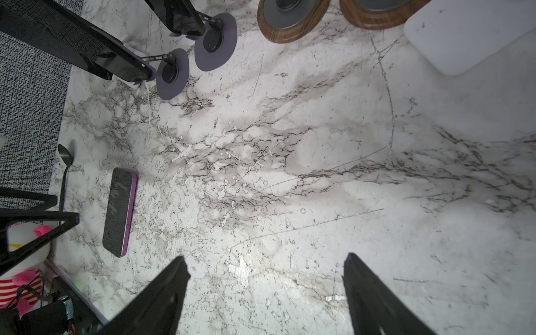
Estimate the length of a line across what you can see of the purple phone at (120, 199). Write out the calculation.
Actual size ≈ 14.6 cm
Edges: (113, 253), (125, 169)
Size in the image = sqrt((125 - 113)^2 + (253 - 169)^2) = 85 px
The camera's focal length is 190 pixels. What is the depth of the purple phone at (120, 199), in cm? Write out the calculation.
Depth = focal length * actual size / size in the image = 190 * 14.6 / 85 = 32.6 cm
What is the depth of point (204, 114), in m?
0.285
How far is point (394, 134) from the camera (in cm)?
17.5
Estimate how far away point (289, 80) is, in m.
0.228
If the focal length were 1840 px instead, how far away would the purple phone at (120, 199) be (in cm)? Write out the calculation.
Depth = focal length * actual size / size in the image = 1840 * 14.6 / 85 = 316.0 cm
